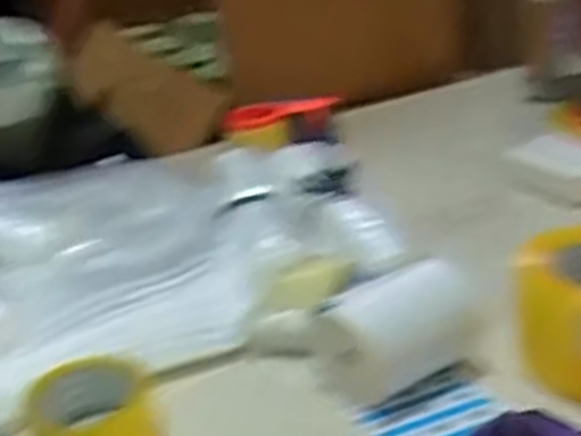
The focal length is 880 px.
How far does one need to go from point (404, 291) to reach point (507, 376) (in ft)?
0.37

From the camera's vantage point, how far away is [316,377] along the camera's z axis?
717 mm

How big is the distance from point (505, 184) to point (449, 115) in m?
0.23

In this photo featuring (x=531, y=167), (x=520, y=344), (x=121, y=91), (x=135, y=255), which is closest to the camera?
(x=520, y=344)

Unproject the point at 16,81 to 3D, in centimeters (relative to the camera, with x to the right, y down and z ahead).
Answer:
(-36.6, -18.2, 117.6)

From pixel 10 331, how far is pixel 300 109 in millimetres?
502

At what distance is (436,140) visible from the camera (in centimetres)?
117.9

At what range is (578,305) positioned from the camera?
0.66 metres

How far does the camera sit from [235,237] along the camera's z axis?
90.1cm

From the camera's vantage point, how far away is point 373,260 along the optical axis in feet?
2.80

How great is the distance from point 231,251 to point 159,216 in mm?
126

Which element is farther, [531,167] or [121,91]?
[121,91]

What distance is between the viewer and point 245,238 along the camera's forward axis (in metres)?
0.89

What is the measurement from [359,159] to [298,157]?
4.94 inches

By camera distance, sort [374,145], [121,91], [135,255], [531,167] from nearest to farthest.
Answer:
1. [135,255]
2. [531,167]
3. [374,145]
4. [121,91]

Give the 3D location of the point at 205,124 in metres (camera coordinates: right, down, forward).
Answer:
(-0.148, -0.162, 1.529)

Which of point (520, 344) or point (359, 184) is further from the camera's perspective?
point (359, 184)

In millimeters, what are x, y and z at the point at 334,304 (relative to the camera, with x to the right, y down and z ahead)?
(36, 69, 708)

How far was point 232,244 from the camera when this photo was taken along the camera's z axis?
88.9 centimetres

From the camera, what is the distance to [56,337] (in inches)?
31.36

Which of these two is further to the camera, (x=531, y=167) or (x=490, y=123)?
(x=490, y=123)

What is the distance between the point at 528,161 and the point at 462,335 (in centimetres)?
35.1

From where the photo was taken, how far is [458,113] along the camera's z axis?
1248 mm
